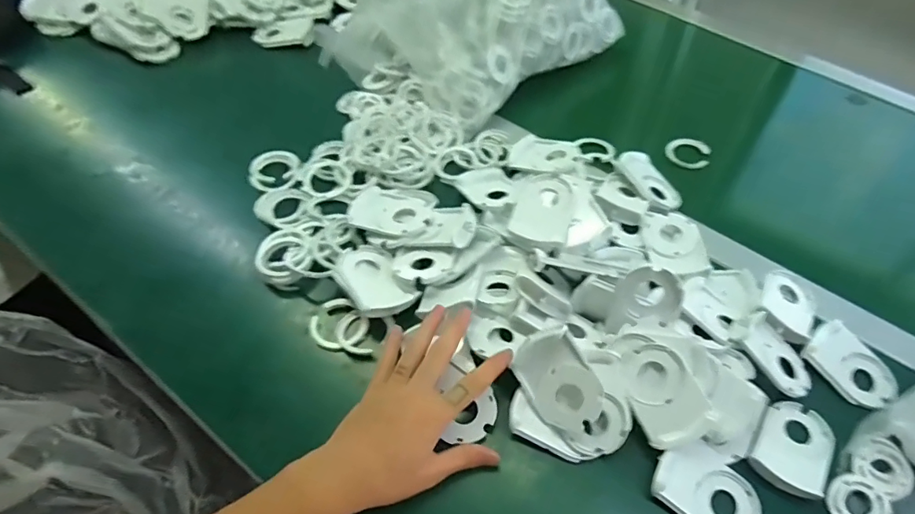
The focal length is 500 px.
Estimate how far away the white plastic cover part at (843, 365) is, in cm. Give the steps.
Edges: (813, 329), (888, 403)
Real span ~ 9.7 cm
Span in the image = sqrt((888 - 813)**2 + (403 - 329)**2) = 105 px
Distance from the camera = focal length * real span / span in the image = 500 * 9.7 / 105 = 46.2 cm
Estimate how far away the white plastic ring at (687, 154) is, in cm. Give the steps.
Edges: (664, 154), (711, 154)
Real span ~ 6.1 cm
Span in the image = 711 - 664 = 47 px
Distance from the camera = focal length * real span / span in the image = 500 * 6.1 / 47 = 64.9 cm
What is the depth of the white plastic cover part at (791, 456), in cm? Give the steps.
Edges: (813, 411), (780, 490)
Real span ~ 7.2 cm
Span in the image = sqrt((813 - 780)**2 + (490 - 411)**2) = 86 px
Distance from the camera = focal length * real span / span in the image = 500 * 7.2 / 86 = 41.9 cm
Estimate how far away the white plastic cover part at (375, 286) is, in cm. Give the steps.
Edges: (346, 251), (401, 312)
Real span ~ 7.8 cm
Span in the image = sqrt((401 - 346)**2 + (312 - 251)**2) = 82 px
Distance from the camera = focal length * real span / span in the image = 500 * 7.8 / 82 = 47.6 cm
